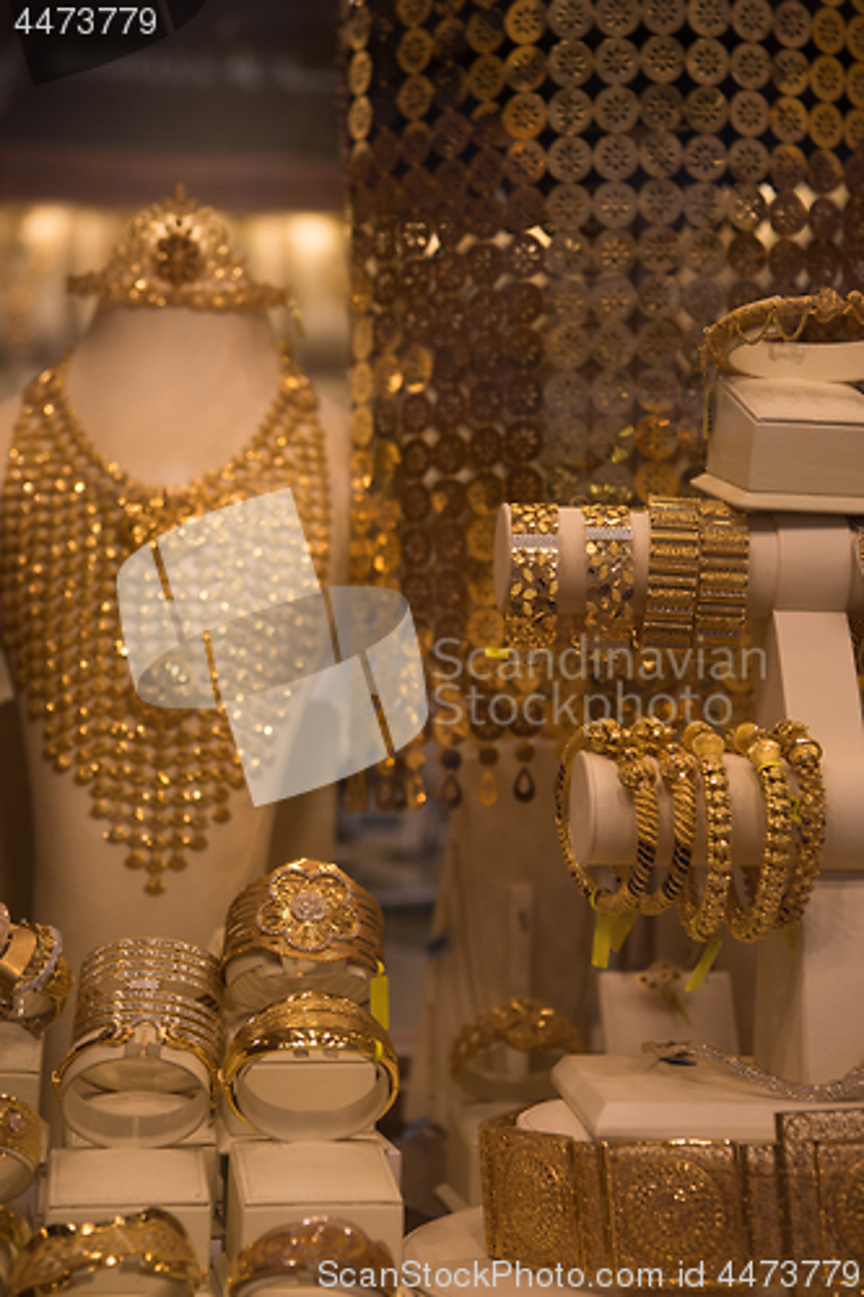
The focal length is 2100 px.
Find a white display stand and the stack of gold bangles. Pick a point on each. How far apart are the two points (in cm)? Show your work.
White display stand: pixel (312, 1189), depth ~ 75.4 cm
Stack of gold bangles: pixel (307, 1005), depth ~ 78.9 cm
Gap across the image ~ 6.0 cm
Depth gap = 78.9 - 75.4 = 3.5 cm
Straight-line distance = sqrt(gap across the image**2 + depth gap**2) = sqrt(6.0**2 + 3.5**2) = 6.9 cm
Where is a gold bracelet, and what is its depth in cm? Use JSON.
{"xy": [774, 836], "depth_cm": 77.7}
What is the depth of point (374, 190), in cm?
102.5
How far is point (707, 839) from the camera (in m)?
0.781
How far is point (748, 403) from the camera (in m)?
0.824
